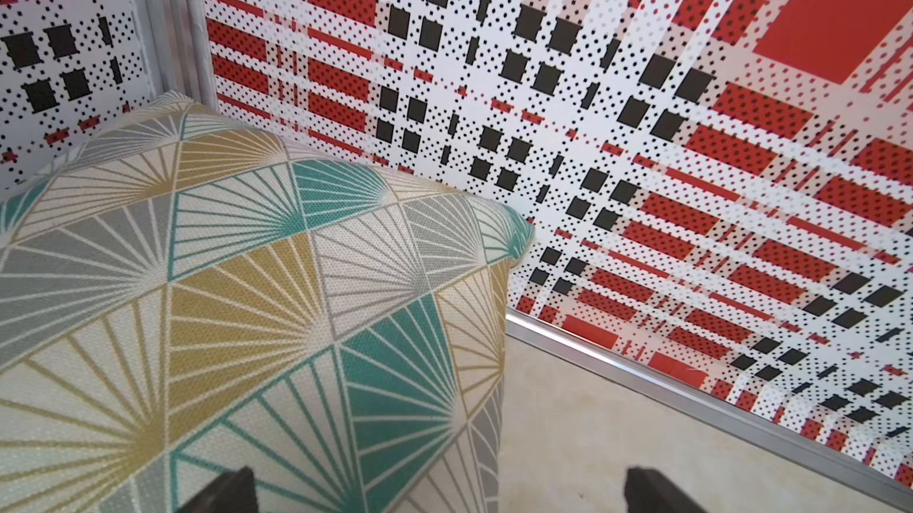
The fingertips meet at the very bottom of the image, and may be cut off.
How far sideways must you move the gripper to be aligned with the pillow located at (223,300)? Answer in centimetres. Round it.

left: 10

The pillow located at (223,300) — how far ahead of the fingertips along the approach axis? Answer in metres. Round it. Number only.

0.10

